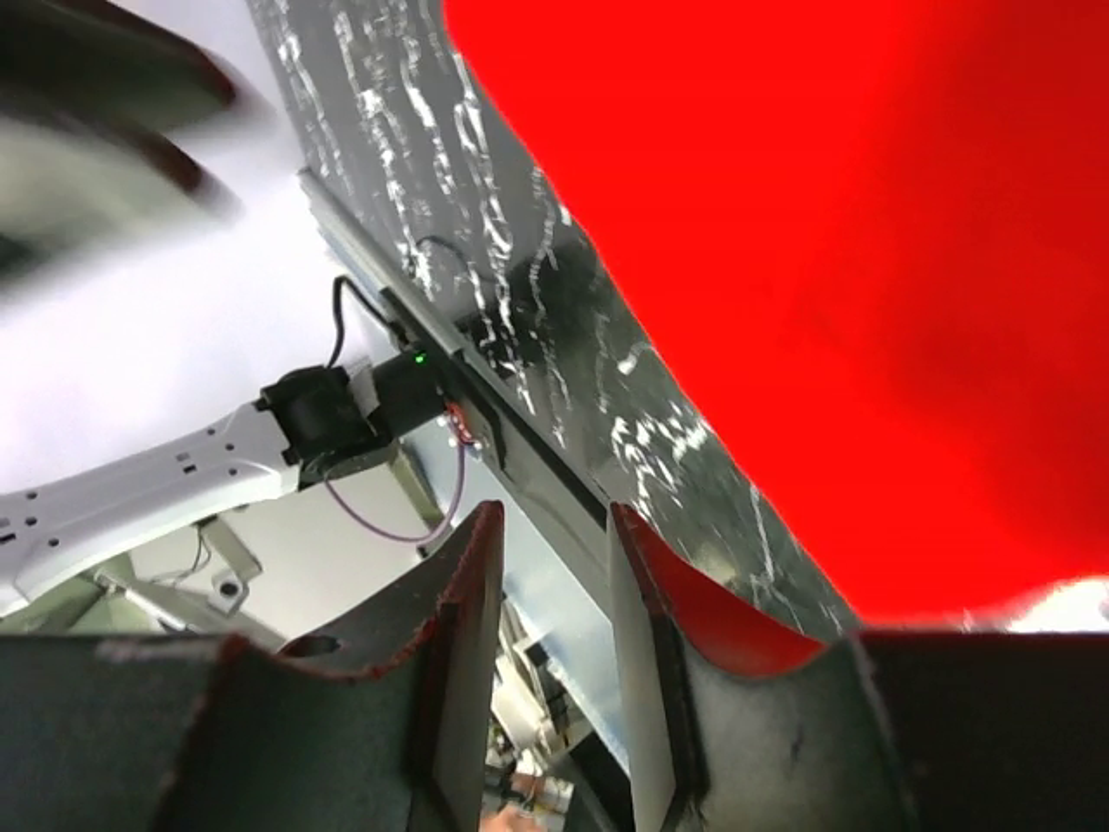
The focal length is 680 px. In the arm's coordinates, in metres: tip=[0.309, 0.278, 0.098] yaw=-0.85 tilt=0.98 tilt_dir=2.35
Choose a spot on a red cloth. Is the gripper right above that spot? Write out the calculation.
Red cloth: pixel (841, 203)
Going straight down, the gripper lands at: (827, 348)
Error right in the image ~ -0.011 m (measured in the arm's xy plane; from this camera angle, the point appears right of the landing spot)
Error up in the image ~ 0.038 m
Image right, in the arm's axes = (cos(yaw), sin(yaw)) = (cos(-0.85), sin(-0.85)) = (0.660, -0.751)
Image up, in the arm's axes = (-sin(yaw), cos(yaw)) = (0.751, 0.660)
Move = error right * image right + error up * image up = -0.011 * (0.660, -0.751) + 0.038 * (0.751, 0.660) = (0.021, 0.033) m
Target = tip + move = (0.309, 0.278) + (0.021, 0.033) = (0.330, 0.311) m
Length of the move = sqrt(0.021**2 + 0.033**2) = 0.039 m
Lined up (within 0.02 m)? 0.039 >= 0.02, so no
